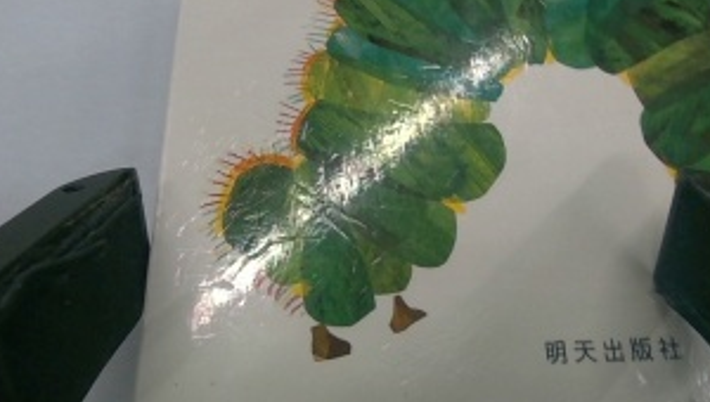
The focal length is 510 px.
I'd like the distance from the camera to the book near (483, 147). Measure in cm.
Its depth is about 9.4 centimeters.
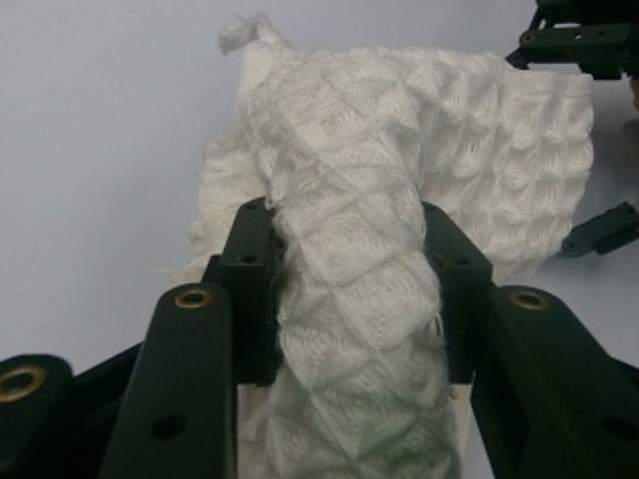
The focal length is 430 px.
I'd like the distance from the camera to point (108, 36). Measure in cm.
Its depth is about 28.6 centimeters.
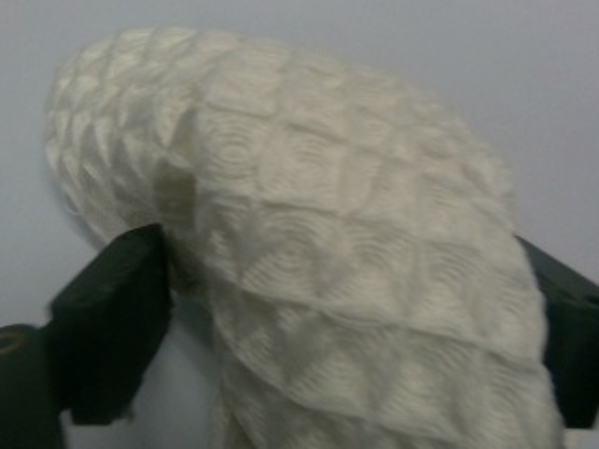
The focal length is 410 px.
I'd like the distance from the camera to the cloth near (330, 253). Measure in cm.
Its depth is about 5.6 centimeters.
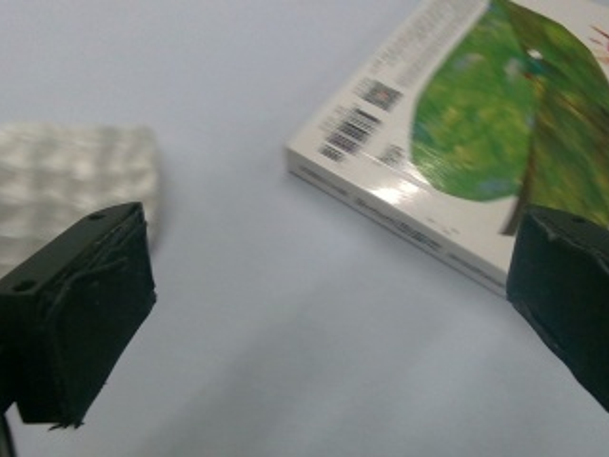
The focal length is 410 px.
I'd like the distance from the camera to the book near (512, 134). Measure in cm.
Its depth is about 17.7 centimeters.
